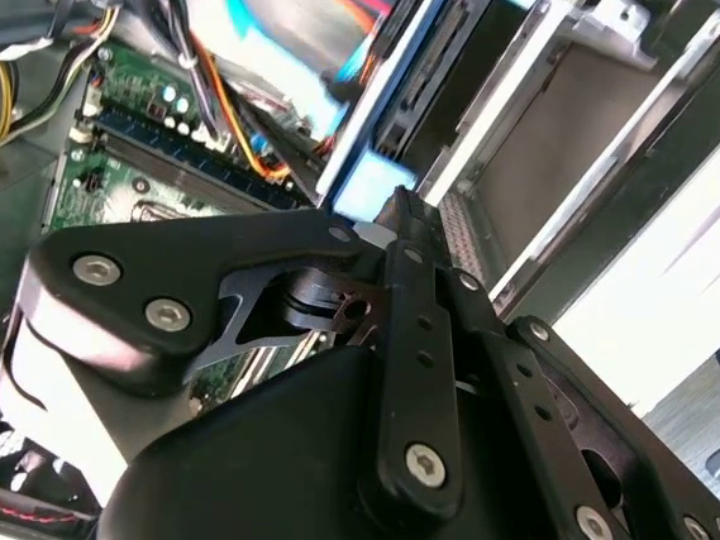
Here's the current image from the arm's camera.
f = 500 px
> Depth of the spot at column 271, row 176 from the viewer? (in inches) Round it. Number only.
12
> Depth of the disk located at column 440, row 61 from the viewer? (in inches) Round it. Number only.
7
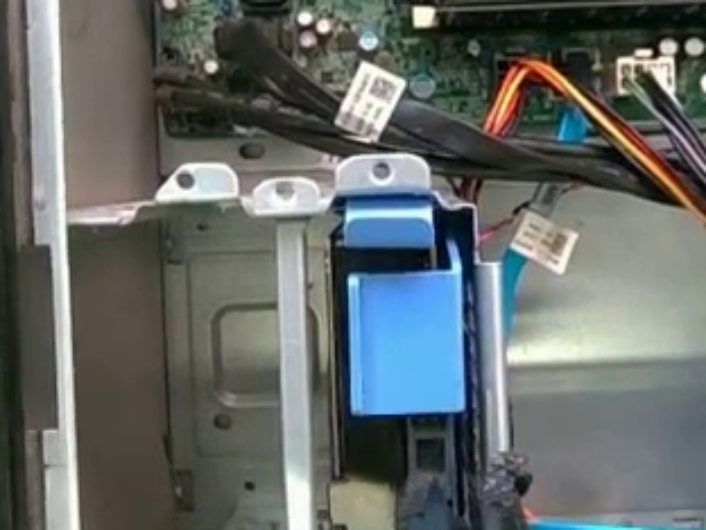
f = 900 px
> Depth of the spot at column 397, row 173 from the viewer? (in inches) Round it. Number only.
6
> Depth of the spot at column 372, row 93 from the viewer? (in inches) Round it. Number only.
9
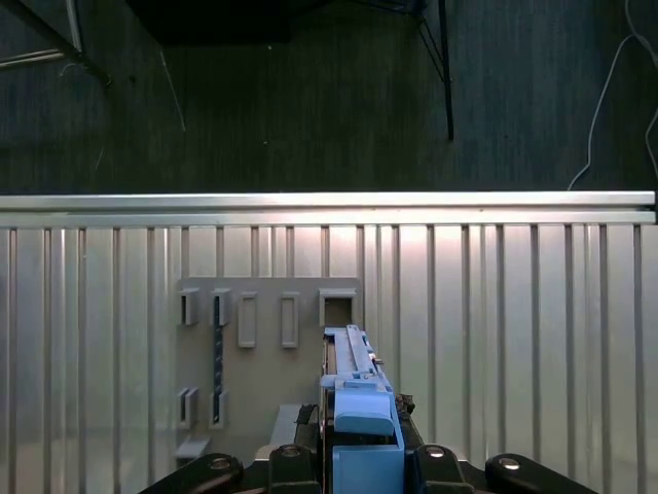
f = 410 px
> Depth of the disk located at column 268, row 351 from the viewer? (in inches) Round it. Number only.
18
> Depth of the spot at column 619, row 433 from the viewer? (in inches) Round it. Number only.
18
